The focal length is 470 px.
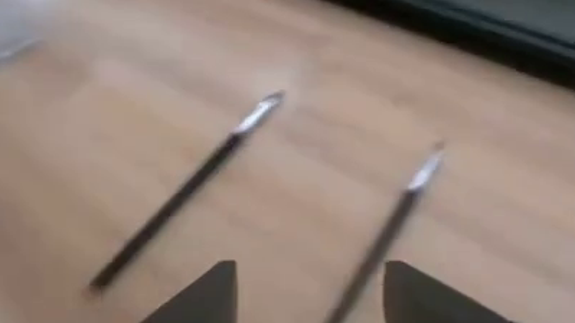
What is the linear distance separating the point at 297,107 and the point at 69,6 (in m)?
0.20

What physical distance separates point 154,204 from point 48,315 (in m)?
0.06

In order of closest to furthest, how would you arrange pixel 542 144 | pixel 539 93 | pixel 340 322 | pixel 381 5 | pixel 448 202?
pixel 340 322
pixel 448 202
pixel 542 144
pixel 539 93
pixel 381 5

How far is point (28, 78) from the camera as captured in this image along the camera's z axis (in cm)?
27.9

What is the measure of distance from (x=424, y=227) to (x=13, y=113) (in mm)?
225

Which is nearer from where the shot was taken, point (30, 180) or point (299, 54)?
point (30, 180)

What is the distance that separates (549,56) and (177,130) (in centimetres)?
21.5

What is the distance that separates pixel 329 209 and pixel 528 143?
0.11 metres

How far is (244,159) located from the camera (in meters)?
0.23

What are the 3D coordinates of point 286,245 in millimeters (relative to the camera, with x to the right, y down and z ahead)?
(-1, 36, 197)

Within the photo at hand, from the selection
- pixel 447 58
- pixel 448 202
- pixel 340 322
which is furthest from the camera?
pixel 447 58

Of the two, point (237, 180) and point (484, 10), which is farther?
point (484, 10)

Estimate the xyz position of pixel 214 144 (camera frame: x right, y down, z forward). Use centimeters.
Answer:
(-3.8, -0.8, 24.1)

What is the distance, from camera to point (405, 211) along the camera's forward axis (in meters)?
0.21

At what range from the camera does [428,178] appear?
0.23m

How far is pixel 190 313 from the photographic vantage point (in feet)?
0.24

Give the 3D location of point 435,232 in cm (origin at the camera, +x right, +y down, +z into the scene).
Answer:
(6.4, 3.1, 20.3)

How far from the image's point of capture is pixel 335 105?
0.864 ft

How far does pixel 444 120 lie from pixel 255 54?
121 millimetres

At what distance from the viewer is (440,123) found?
0.25 metres

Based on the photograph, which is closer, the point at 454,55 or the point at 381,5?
the point at 454,55

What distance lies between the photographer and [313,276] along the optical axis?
187 millimetres

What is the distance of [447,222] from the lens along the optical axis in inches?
8.15
